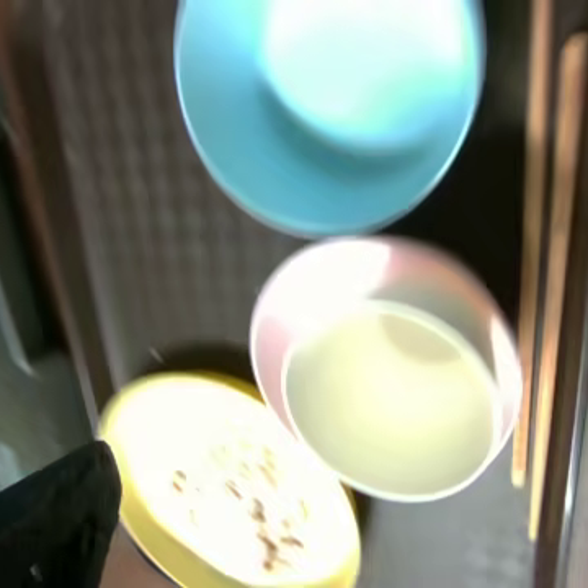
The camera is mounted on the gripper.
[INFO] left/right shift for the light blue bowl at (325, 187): Left by 0.012 m
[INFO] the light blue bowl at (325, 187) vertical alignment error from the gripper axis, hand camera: Up by 0.015 m
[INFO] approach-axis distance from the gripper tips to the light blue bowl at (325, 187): 0.163 m
